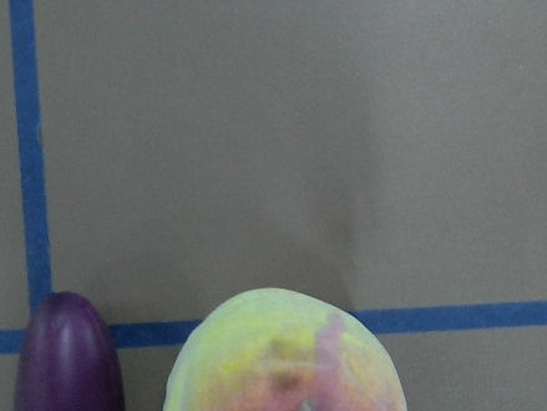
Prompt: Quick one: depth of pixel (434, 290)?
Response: Roughly 23.7cm.

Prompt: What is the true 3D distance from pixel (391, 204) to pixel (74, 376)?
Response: About 13.8cm.

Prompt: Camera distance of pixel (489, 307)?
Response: It's 23.6cm away.

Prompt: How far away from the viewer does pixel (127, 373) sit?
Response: Close to 24.5cm.

